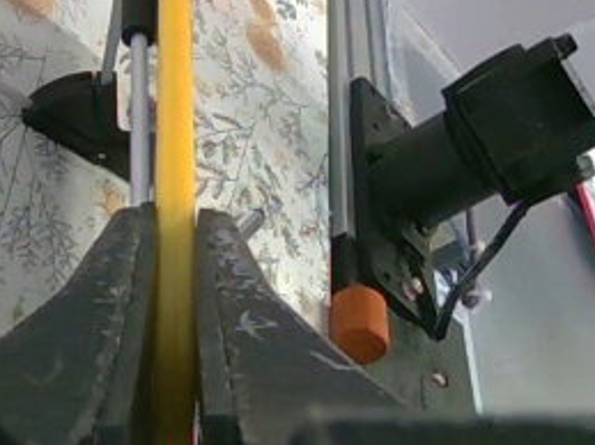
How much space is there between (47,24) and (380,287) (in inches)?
9.46

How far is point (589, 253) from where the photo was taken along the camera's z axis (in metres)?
1.01

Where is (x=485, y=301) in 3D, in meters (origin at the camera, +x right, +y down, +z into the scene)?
(0.130, 0.053, 0.725)

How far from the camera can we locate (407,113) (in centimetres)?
78.9

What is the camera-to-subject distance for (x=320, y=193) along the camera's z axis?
60.1cm

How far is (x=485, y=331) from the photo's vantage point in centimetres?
69.9

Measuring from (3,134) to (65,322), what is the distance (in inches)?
12.17

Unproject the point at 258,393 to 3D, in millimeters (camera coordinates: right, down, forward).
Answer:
(-3, 13, 81)

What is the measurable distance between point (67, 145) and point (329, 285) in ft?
0.63

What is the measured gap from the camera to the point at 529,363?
735 mm

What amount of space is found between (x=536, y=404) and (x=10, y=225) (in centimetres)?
44.8

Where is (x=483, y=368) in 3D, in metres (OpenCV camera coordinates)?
(0.116, 0.091, 0.663)

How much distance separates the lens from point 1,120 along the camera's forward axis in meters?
0.39

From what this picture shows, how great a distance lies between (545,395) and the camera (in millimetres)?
732

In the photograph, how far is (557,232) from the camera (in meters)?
0.96

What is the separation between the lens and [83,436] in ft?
0.22
